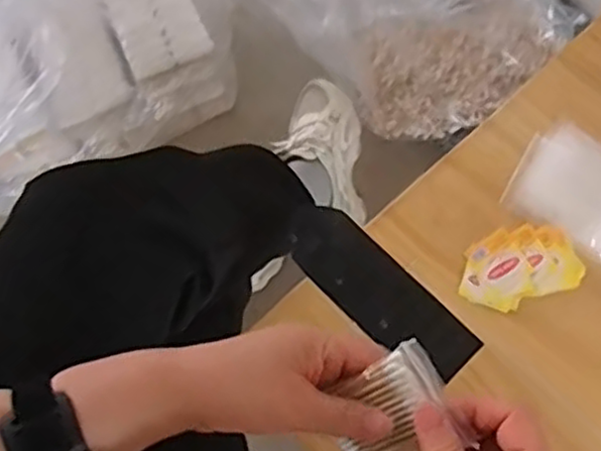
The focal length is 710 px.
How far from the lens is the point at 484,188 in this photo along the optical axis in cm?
61.0

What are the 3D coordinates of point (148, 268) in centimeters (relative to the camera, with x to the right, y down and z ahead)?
(-11.4, 3.2, 53.3)

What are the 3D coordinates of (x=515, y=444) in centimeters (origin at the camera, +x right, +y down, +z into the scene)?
(11.1, 11.3, 37.3)

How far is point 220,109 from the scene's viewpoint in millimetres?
1145

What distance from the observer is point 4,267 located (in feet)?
1.664

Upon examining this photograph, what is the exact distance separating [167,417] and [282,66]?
0.862m

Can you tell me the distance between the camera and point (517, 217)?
0.591 meters

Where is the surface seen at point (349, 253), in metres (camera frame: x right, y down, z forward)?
(0.040, 0.023, 0.590)

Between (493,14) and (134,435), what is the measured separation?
35.53 inches

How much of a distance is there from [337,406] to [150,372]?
0.104m

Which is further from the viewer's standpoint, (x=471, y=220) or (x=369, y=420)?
(x=471, y=220)

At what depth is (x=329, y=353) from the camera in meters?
0.410

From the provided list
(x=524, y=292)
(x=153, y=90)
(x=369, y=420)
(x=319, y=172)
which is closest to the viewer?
(x=369, y=420)

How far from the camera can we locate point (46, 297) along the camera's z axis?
1.690 feet

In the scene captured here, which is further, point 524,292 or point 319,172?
point 319,172

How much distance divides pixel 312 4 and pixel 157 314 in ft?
2.044

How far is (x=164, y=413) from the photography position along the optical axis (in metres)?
0.386

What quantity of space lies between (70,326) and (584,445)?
406mm

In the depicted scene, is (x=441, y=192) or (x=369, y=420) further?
(x=441, y=192)

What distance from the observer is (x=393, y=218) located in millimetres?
600

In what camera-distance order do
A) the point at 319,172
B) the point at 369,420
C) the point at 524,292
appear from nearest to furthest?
1. the point at 369,420
2. the point at 524,292
3. the point at 319,172

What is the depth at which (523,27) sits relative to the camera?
42.15 inches

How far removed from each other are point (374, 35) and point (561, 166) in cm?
58.1
